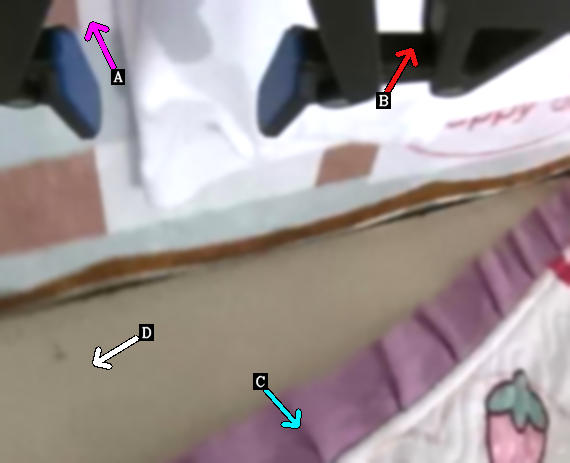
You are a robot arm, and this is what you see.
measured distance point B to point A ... 0.154 metres
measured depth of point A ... 0.197 metres
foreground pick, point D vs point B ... Point B
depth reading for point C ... 0.265 metres
